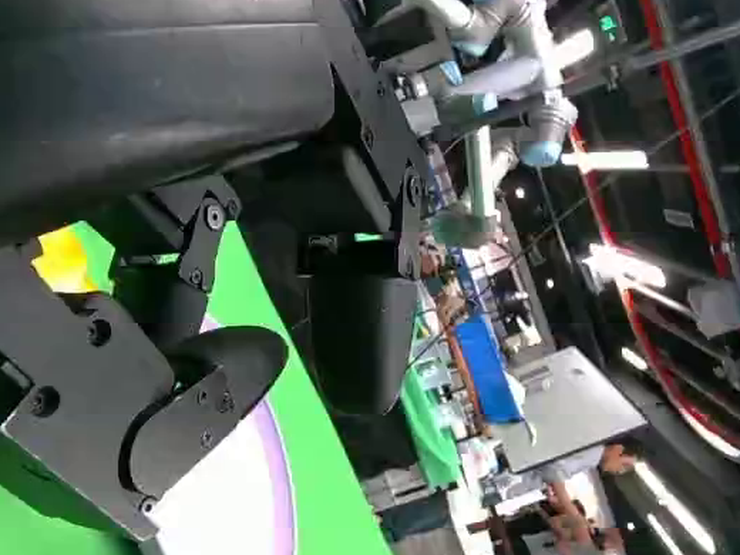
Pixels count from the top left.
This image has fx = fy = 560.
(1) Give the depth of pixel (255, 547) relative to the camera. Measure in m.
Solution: Estimated at 0.371 meters.
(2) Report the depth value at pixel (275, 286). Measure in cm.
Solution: 109.3 centimeters, roughly.
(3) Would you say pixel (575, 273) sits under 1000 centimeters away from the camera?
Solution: Yes.
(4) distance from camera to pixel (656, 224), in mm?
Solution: Its depth is about 5730 millimeters.
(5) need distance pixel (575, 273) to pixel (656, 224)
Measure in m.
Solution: Around 1.109 meters.
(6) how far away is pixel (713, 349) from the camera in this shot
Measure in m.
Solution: Pixel (713, 349) sits about 4.880 meters away.
